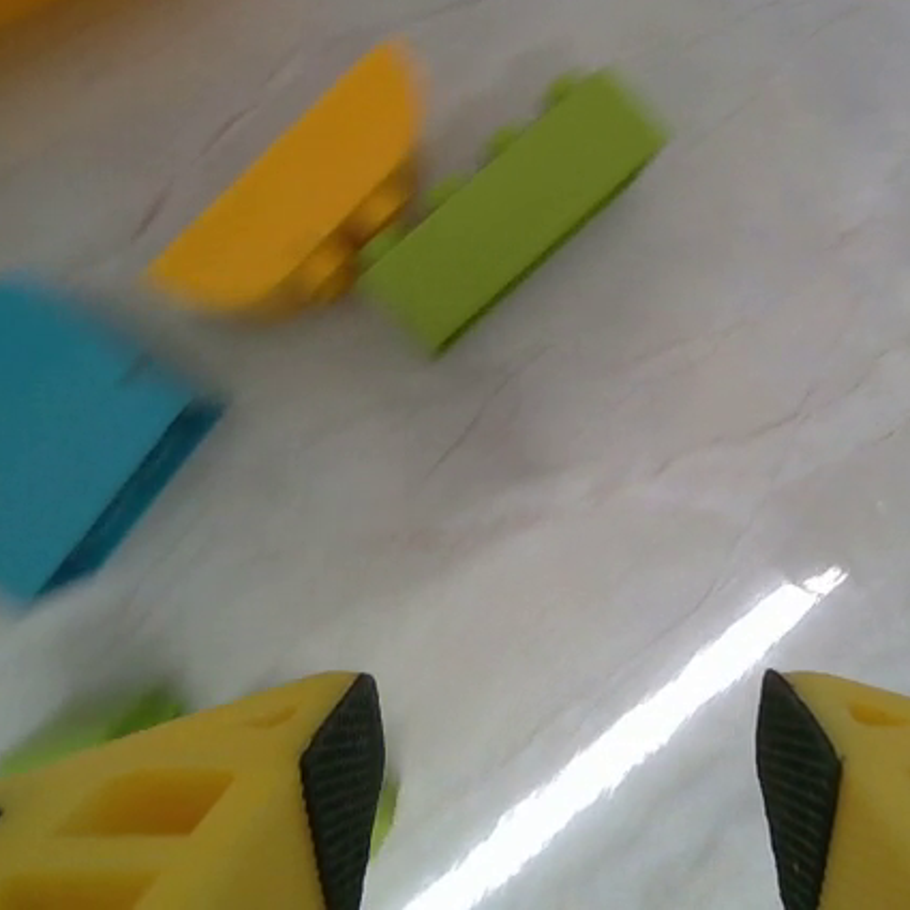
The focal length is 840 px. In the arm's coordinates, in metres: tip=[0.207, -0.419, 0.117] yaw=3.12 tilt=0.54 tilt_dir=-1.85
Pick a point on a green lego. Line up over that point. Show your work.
Green lego: pixel (514, 204)
Going straight down, the gripper lands at: (504, 584)
Error right in the image ≈ -0.001 m
Error up in the image ≈ 0.076 m
Image right, in the arm's axes = (cos(yaw), sin(yaw)) = (cos(3.12), sin(3.12)) = (-1.000, 0.022)
Image up, in the arm's axes = (-sin(yaw), cos(yaw)) = (-0.022, -1.000)
Move = error right × image right + error up × image up = -0.001 × (-1.000, 0.022) + 0.076 × (-0.022, -1.000) = (-0.001, -0.076) m
Goal = tip + move = (0.207, -0.419) + (-0.001, -0.076) = (0.206, -0.495) m
Length of the move = √((-0.001)² + (-0.076)²) = 0.076 m
Lined up already (within 0.02 m)? 0.076 ≥ 0.02, so no
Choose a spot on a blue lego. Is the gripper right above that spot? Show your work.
Blue lego: pixel (63, 429)
Going straight down, the gripper lands at: (504, 584)
Error right in the image ≈ -0.081 m
Error up in the image ≈ 0.034 m
Image right, in the arm's axes = (cos(yaw), sin(yaw)) = (cos(3.12), sin(3.12)) = (-1.000, 0.022)
Image up, in the arm's axes = (-sin(yaw), cos(yaw)) = (-0.022, -1.000)
Move = error right × image right + error up × image up = -0.081 × (-1.000, 0.022) + 0.034 × (-0.022, -1.000) = (0.080, -0.036) m
Goal = tip + move = (0.207, -0.419) + (0.080, -0.036) = (0.287, -0.455) m
Length of the move = √(0.080² + (-0.036)²) = 0.088 m
Lined up (within 0.02 m)? 0.088 ≥ 0.02, so no
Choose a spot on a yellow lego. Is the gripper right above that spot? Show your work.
Yellow lego: pixel (298, 185)
Going straight down, the gripper lands at: (504, 584)
Error right in the image ≈ -0.040 m
Error up in the image ≈ 0.079 m
Image right, in the arm's axes = (cos(yaw), sin(yaw)) = (cos(3.12), sin(3.12)) = (-1.000, 0.022)
Image up, in the arm's axes = (-sin(yaw), cos(yaw)) = (-0.022, -1.000)
Move = error right × image right + error up × image up = -0.040 × (-1.000, 0.022) + 0.079 × (-0.022, -1.000) = (0.038, -0.080) m
Goal = tip + move = (0.207, -0.419) + (0.038, -0.080) = (0.245, -0.499) m
Length of the move = √(0.038² + (-0.080)²) = 0.089 m
Lined up (within 0.02 m)? 0.089 ≥ 0.02, so no
